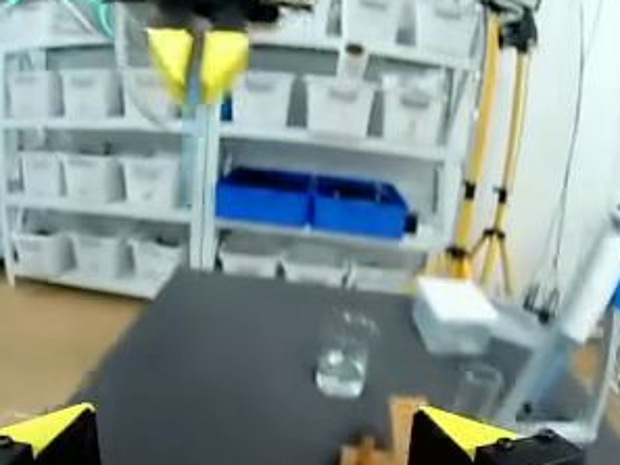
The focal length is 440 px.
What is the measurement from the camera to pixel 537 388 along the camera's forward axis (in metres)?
0.375

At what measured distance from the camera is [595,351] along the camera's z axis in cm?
222.0

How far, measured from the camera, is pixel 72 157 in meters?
1.886

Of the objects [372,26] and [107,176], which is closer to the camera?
[372,26]

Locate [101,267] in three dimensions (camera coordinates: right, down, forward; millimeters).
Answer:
(-1076, 176, 2097)

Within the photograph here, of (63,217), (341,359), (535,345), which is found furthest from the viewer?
(63,217)

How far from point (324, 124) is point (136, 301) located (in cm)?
133.8

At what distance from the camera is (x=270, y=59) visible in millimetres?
2180

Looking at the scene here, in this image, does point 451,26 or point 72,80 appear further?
point 72,80

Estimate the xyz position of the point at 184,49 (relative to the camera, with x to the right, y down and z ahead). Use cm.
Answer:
(-5.9, -9.1, 19.6)

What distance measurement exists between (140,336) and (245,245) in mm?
1697

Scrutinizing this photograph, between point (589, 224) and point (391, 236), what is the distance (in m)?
1.556

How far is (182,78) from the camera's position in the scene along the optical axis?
192 millimetres

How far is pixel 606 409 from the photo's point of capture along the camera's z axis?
1.669 m

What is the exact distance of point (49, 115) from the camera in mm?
1878

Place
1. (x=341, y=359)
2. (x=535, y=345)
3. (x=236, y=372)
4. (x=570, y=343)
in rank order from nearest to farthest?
(x=570, y=343) → (x=341, y=359) → (x=236, y=372) → (x=535, y=345)

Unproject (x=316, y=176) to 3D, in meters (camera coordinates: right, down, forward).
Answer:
(0.036, -0.308, 2.397)

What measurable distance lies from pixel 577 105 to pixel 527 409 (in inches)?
98.55

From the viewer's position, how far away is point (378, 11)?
1.729 m

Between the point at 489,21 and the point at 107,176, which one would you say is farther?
the point at 107,176

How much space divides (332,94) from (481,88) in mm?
629

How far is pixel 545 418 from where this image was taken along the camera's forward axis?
0.478 m

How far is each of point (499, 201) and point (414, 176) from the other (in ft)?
1.913
